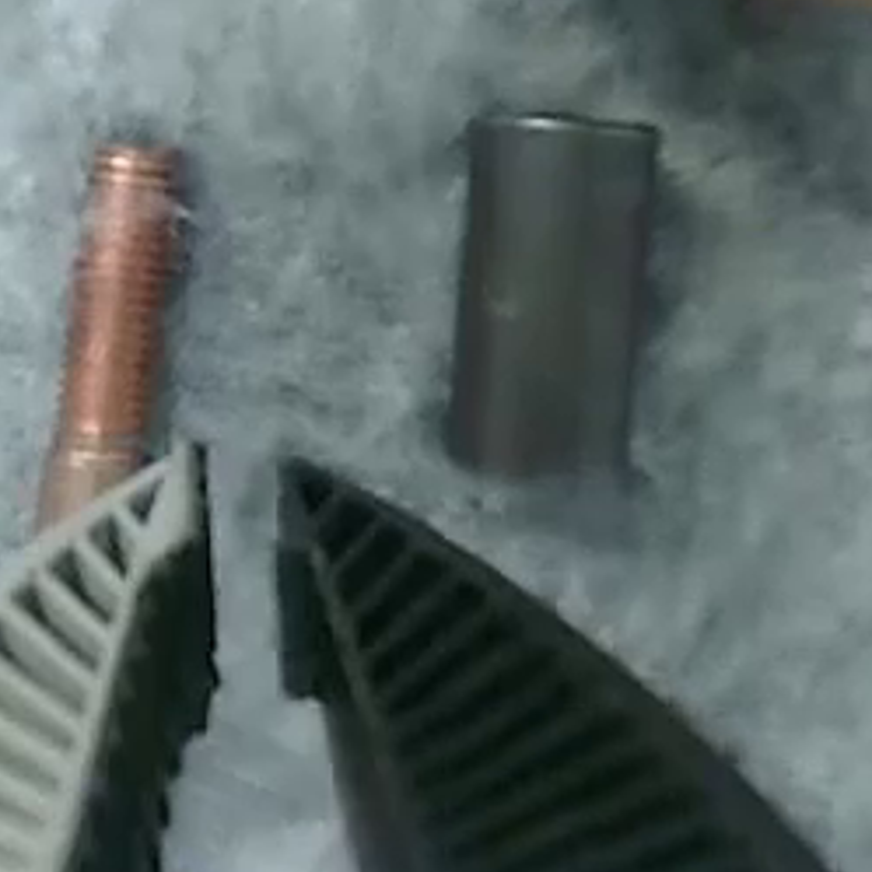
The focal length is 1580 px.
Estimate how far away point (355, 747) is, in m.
0.106
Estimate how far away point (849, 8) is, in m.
0.162
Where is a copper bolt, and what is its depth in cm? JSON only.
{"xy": [120, 337], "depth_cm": 15.0}
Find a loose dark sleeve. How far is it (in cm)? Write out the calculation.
Pixel: (551, 288)
Endpoints: (539, 476), (566, 113)
Size in the image = sqrt((566 - 539)^2 + (476 - 113)^2) = 364 px
True size ≈ 3.4 cm
Distance = focal length * true size / size in the image = 1580 * 3.4 / 364 = 14.8 cm
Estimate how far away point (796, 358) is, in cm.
16.7
